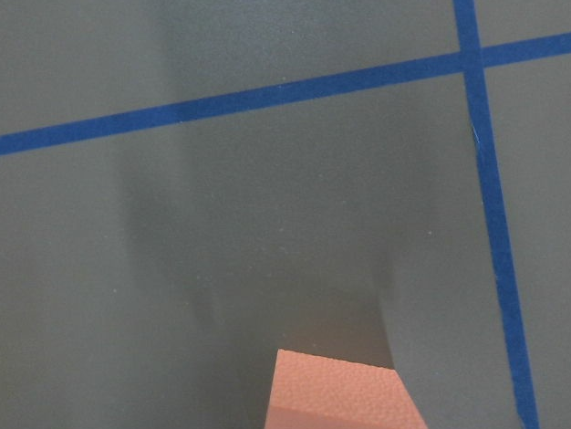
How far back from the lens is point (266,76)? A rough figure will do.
21 centimetres

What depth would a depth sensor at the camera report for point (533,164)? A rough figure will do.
21 centimetres

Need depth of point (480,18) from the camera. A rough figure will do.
21 centimetres

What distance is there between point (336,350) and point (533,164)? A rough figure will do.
14 centimetres

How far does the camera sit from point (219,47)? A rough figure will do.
21 centimetres

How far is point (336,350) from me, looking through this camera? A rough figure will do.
22 centimetres

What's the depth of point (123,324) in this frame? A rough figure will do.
22 centimetres

